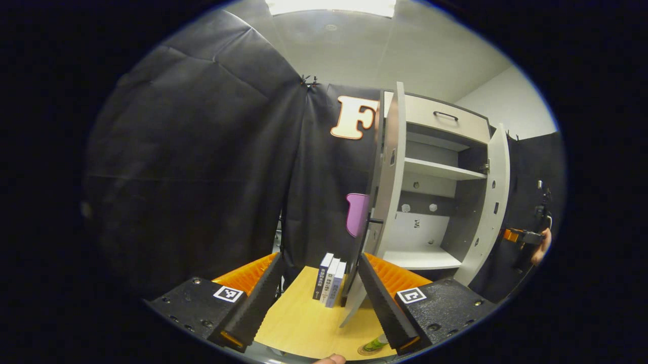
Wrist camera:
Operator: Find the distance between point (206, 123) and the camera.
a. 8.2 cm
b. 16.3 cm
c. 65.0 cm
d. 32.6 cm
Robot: d
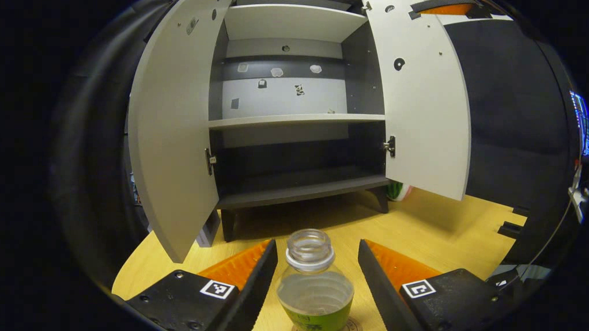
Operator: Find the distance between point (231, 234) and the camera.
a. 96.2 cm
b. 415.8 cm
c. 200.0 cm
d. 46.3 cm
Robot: d
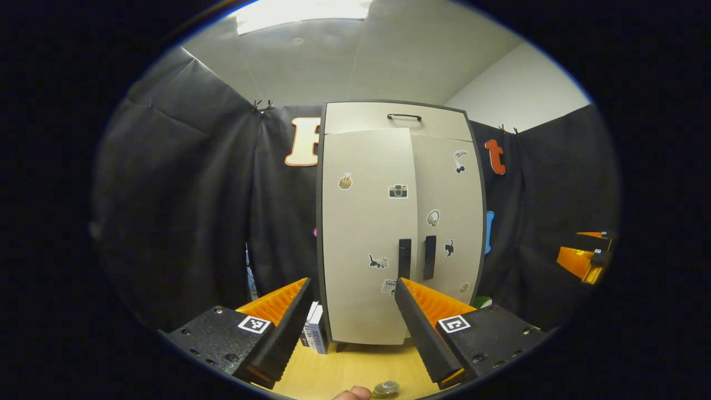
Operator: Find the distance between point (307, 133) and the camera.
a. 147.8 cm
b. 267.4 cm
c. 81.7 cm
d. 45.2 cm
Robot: c
